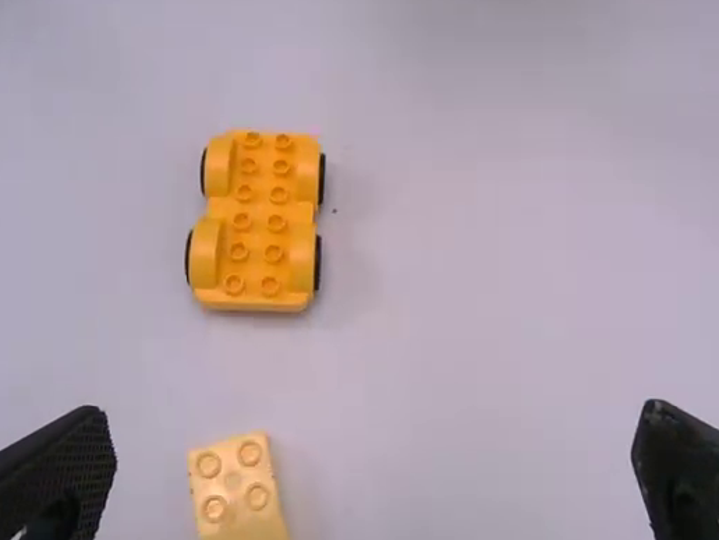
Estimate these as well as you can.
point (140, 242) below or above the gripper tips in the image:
above
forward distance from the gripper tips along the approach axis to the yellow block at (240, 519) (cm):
7.1
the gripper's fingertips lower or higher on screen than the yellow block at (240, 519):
higher
